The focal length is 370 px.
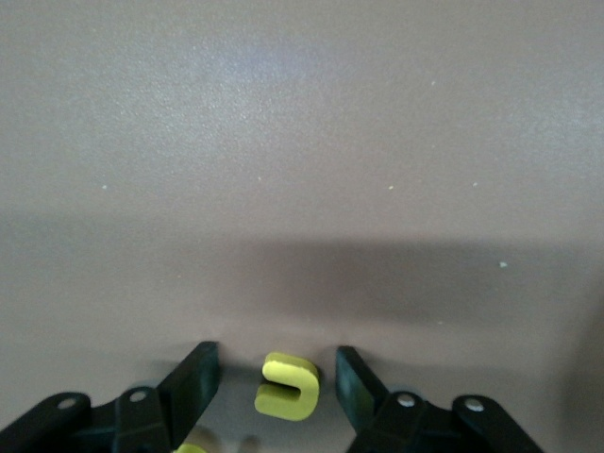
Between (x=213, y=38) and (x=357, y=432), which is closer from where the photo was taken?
(x=357, y=432)

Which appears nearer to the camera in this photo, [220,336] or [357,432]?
[357,432]

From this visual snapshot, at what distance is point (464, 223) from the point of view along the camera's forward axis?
14.1 centimetres

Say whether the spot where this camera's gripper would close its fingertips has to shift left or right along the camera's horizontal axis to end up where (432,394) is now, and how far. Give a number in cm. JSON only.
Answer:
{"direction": "right", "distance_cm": 6.4}

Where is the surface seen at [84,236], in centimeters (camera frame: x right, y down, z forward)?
(-9.0, 0.3, 14.9)

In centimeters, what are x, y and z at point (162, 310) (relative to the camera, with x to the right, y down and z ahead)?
(-5.9, 3.4, 15.0)

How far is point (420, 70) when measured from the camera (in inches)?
5.35

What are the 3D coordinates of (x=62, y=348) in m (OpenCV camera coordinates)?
(-0.103, 0.051, 0.154)

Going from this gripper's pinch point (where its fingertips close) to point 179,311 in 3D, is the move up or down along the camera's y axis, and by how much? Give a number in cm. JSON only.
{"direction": "up", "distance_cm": 2.5}

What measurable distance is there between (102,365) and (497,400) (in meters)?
0.166

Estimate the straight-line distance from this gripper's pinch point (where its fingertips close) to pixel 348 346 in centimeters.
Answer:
3.5

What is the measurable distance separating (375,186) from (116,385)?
0.449 ft

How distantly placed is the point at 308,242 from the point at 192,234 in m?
0.047

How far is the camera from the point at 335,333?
148mm

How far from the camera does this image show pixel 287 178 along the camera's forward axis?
0.143m

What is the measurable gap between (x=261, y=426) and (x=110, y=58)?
16.2 cm

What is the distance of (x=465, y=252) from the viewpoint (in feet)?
0.467

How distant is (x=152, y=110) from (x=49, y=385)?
125 millimetres

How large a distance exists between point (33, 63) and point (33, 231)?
0.067 meters

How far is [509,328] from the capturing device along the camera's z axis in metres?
0.145

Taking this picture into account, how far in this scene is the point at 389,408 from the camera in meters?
0.107

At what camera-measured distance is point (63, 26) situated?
0.141 meters

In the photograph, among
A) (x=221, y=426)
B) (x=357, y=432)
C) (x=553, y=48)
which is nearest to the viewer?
(x=357, y=432)

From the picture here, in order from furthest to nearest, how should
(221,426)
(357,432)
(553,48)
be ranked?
(221,426)
(553,48)
(357,432)

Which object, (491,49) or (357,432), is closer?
(357,432)

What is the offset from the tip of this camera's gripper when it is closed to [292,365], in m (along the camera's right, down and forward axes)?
(0.006, -0.005, -0.019)

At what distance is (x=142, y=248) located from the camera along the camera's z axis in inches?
5.83
